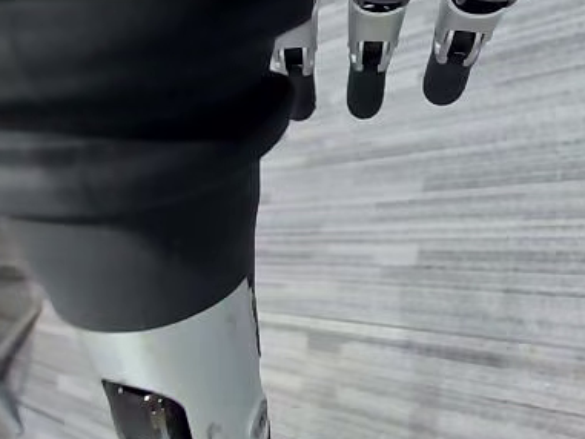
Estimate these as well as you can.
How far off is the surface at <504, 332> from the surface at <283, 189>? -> around 450 mm
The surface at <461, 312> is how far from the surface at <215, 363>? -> around 600 mm
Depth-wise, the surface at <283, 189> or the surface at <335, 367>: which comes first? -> the surface at <335, 367>
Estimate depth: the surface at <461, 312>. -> around 613 mm
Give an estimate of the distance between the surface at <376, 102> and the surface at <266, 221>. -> around 669 mm
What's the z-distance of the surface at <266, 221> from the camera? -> around 869 mm
